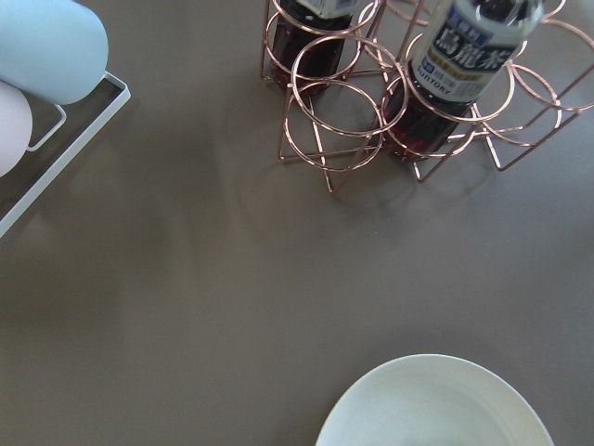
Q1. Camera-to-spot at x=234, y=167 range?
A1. about 16.1 inches

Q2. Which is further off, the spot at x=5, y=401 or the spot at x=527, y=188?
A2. the spot at x=527, y=188

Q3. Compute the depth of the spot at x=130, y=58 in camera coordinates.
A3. about 17.0 inches

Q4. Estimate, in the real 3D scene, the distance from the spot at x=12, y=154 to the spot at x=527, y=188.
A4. about 18.2 inches

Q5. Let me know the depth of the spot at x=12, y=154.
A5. about 11.7 inches

